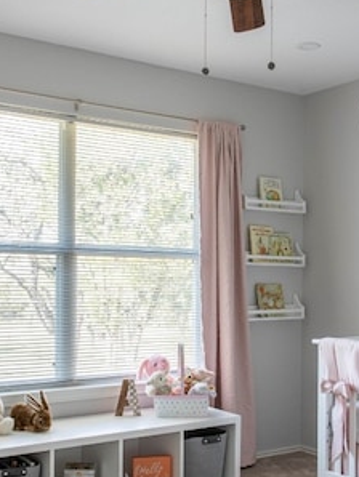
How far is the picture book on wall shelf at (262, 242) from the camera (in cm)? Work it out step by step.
Opposite edges: (261, 224), (261, 255)
Physical size ~ 20.1 cm
Size in pixels = 255 - 224 = 31 px
Focal length ~ 690 px
Depth = focal length * physical size / size in pixels = 690 * 20.1 / 31 = 447.4 cm
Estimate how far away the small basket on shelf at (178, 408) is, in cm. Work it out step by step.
Opposite edges: (153, 406), (209, 406)
Physical size ~ 29.8 cm
Size in pixels = 209 - 153 = 56 px
Depth = focal length * physical size / size in pixels = 690 * 29.8 / 56 = 367.2 cm
